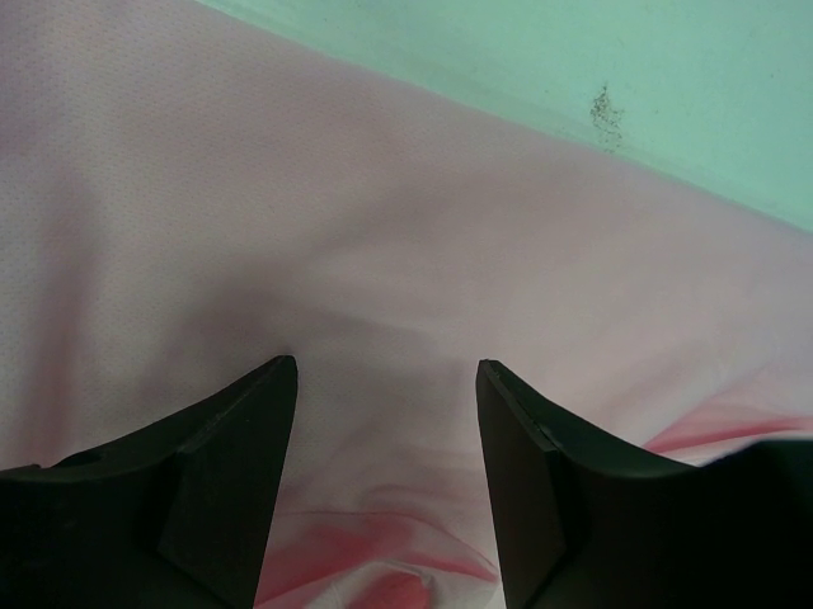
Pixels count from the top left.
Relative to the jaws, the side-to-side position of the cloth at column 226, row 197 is 4.2 centimetres to the left.
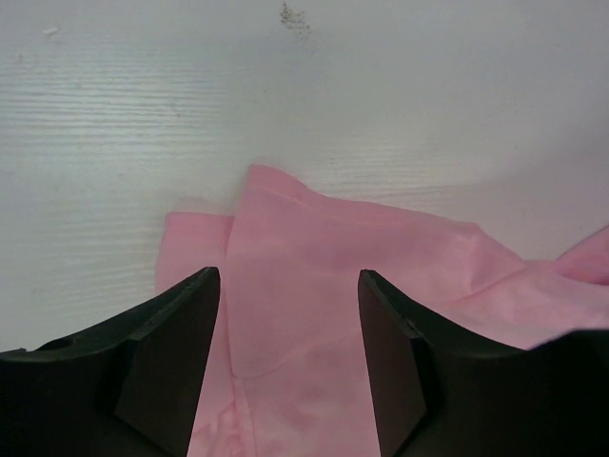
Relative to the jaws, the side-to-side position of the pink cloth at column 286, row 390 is 0.4 centimetres to the left.
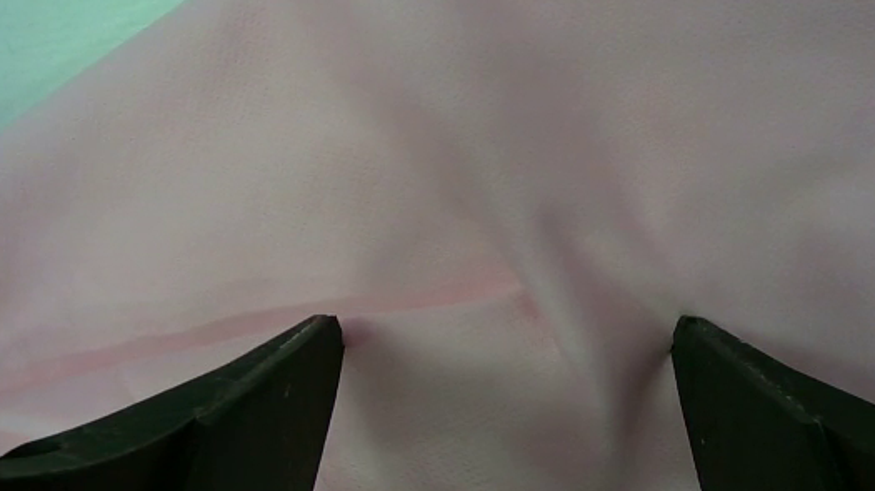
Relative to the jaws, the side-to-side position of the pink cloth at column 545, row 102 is 0.9 centimetres to the right.
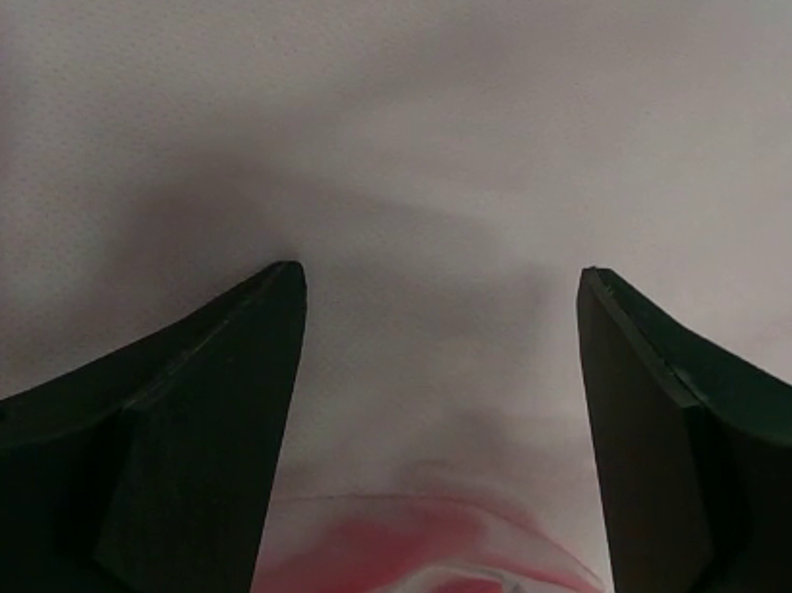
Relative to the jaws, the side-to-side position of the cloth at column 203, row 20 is 4.0 centimetres to the left.
